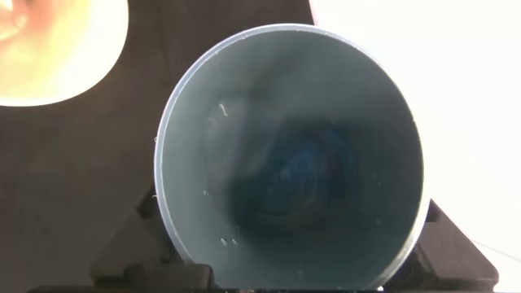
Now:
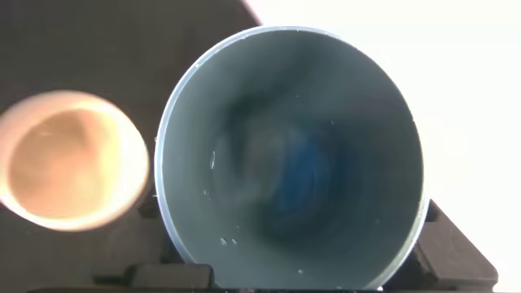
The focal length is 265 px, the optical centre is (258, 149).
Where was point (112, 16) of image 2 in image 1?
out of view
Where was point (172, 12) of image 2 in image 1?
out of view
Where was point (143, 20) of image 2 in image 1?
out of view
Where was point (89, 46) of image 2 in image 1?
out of view
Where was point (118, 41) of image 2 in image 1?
out of view
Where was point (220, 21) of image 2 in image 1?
out of view
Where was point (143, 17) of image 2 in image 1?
out of view
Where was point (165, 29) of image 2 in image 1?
out of view
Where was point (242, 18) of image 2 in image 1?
out of view
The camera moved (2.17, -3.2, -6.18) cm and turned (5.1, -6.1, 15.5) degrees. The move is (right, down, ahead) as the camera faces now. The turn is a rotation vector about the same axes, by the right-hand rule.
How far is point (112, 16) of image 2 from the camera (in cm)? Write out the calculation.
Same point in image 1: out of view, so can't triangulate
Depth by eye ≈ 26.1 cm
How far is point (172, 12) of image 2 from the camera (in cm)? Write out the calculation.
Same point in image 1: out of view, so can't triangulate
Depth by eye ≈ 30.7 cm
